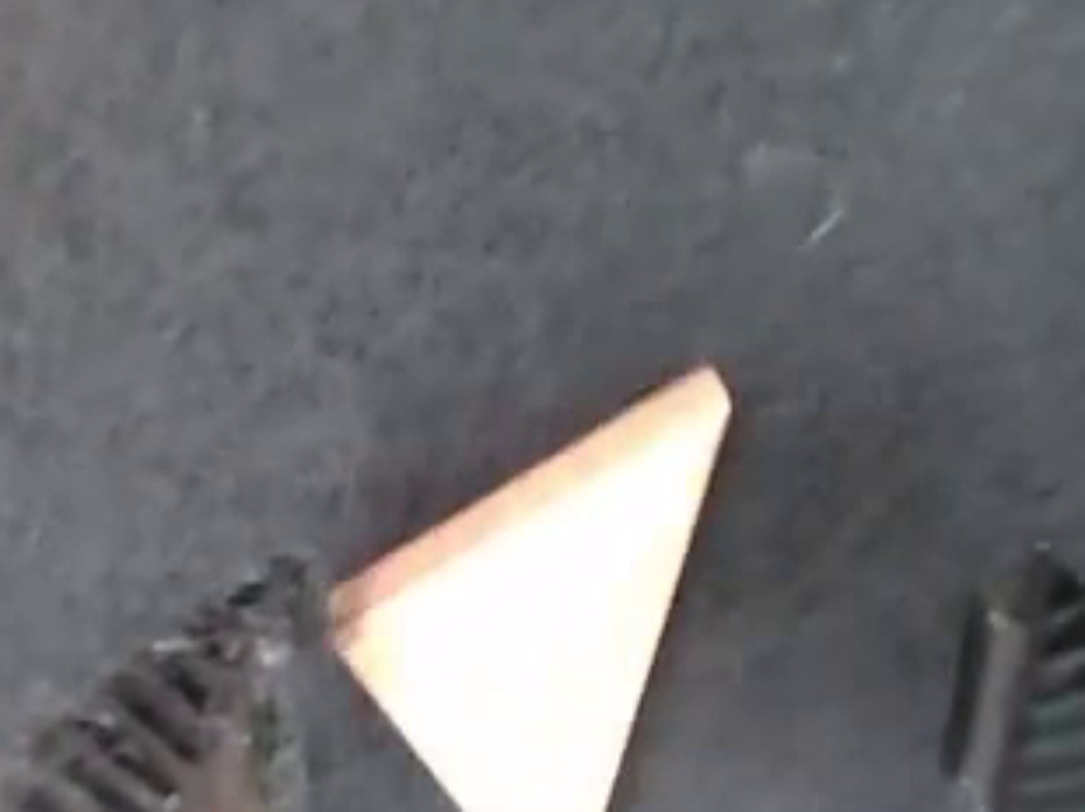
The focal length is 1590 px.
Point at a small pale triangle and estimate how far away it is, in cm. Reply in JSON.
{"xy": [533, 645], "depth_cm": 12.3}
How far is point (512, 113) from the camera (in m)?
0.112
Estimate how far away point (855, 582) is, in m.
0.127
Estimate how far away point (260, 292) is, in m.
0.117
